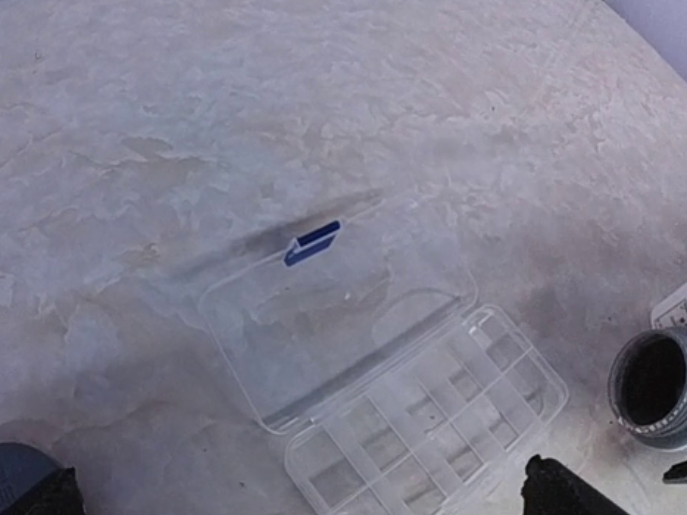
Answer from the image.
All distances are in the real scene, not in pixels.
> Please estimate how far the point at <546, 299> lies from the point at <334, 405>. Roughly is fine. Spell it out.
one hundred forty-three millimetres
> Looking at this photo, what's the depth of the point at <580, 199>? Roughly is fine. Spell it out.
three hundred forty-six millimetres
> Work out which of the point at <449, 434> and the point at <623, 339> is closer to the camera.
the point at <449, 434>
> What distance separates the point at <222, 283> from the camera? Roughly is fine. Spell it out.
two hundred thirty-eight millimetres
